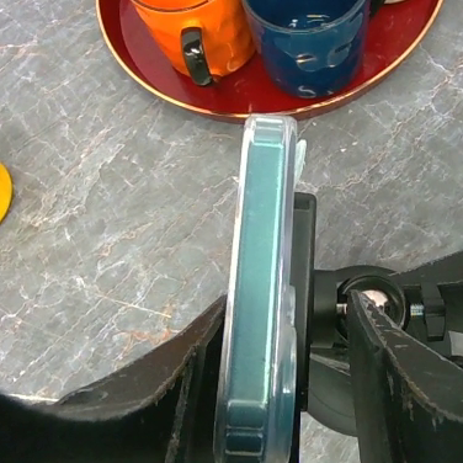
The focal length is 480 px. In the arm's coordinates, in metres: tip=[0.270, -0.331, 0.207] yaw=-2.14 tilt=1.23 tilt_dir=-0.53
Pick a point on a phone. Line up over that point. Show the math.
Phone: at (260, 305)
Spot straight below the gripper: (292, 305)
Gap right in the picture ≈ 0.001 m
Gap up in the picture ≈ -0.012 m
Picture right, in the arm's axes = (cos(yaw), sin(yaw)) = (cos(-2.14), sin(-2.14)) = (-0.539, -0.842)
Picture up, in the arm's axes = (-sin(yaw), cos(yaw)) = (0.842, -0.539)
Move = gap right × picture right + gap up × picture up = 0.001 × (-0.539, -0.842) + (-0.012) × (0.842, -0.539) = (-0.011, 0.006) m
New position = tip + move = (0.270, -0.331) + (-0.011, 0.006) = (0.259, -0.325) m
Length of the move = √((-0.011)² + 0.006²) = 0.013 m
Lined up before the move (within 0.02 m)? 0.013 < 0.02, so yes
